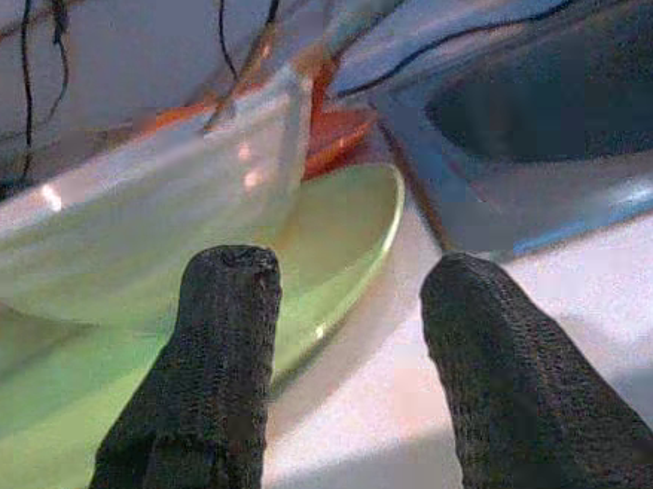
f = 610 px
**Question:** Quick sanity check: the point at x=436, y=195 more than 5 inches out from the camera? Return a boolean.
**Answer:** True

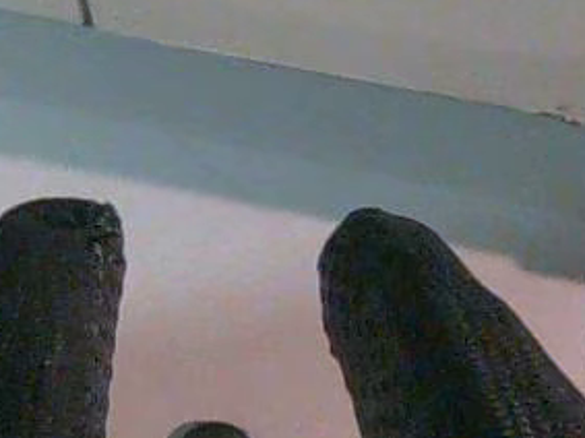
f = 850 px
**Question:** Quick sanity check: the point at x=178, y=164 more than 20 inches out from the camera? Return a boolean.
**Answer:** True

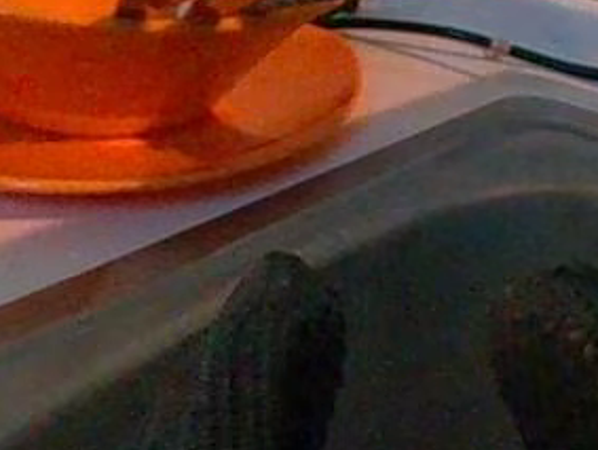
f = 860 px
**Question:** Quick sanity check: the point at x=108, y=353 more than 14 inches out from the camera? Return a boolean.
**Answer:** False

